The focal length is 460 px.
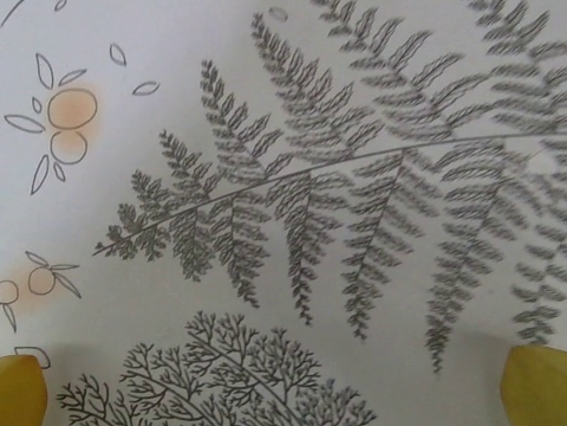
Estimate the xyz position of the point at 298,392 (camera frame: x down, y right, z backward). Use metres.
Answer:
(0.040, 0.003, -0.105)

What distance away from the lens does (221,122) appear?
0.373ft

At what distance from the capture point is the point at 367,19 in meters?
0.12

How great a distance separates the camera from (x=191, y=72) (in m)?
0.12

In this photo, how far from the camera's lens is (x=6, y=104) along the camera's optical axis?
115mm

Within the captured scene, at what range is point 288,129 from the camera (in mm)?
113

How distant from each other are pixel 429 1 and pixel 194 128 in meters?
0.07

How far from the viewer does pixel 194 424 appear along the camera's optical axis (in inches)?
4.07

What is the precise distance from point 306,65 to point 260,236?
0.04 m

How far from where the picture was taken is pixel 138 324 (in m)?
0.11

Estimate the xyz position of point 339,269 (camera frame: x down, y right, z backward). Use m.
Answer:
(0.013, 0.013, -0.108)

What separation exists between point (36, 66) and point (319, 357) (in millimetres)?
102

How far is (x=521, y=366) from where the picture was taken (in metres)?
0.09

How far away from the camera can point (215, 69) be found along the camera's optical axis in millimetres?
116

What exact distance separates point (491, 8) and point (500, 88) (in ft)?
0.07

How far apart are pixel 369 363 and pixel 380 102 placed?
62 millimetres

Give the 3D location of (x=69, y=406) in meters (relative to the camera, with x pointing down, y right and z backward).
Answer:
(0.045, -0.050, -0.104)

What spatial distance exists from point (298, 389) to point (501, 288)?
2.05 inches
